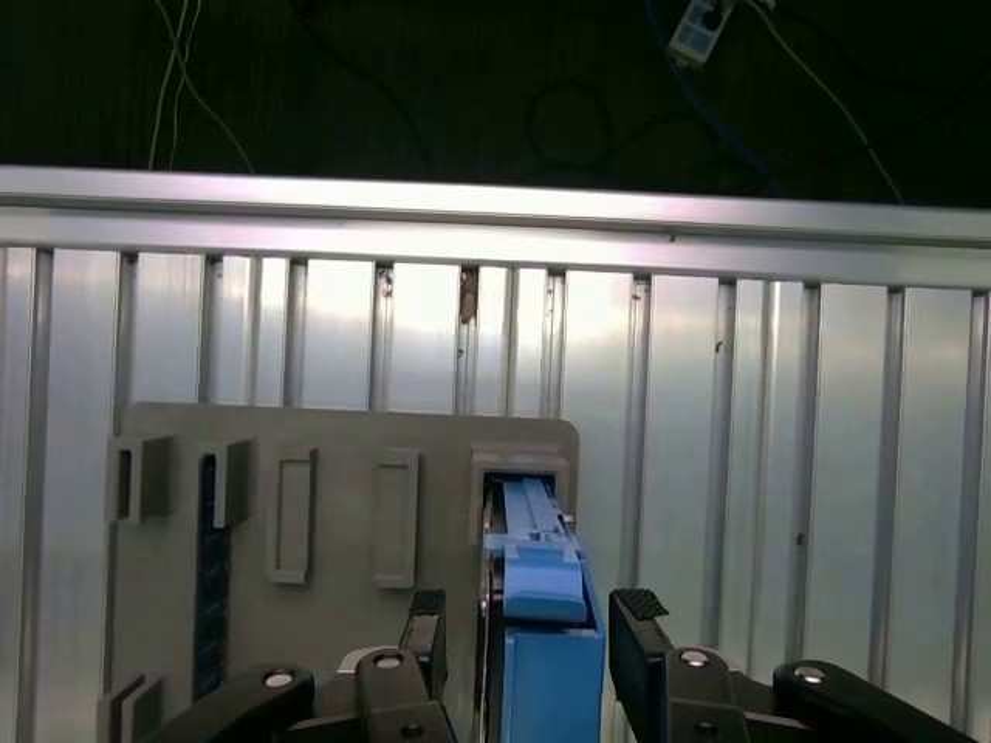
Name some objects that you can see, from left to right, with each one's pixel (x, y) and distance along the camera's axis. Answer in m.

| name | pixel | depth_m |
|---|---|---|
| dark blue strip | [212, 544] | 0.257 |
| gray plastic holder | [332, 522] | 0.272 |
| white power strip | [692, 42] | 1.085 |

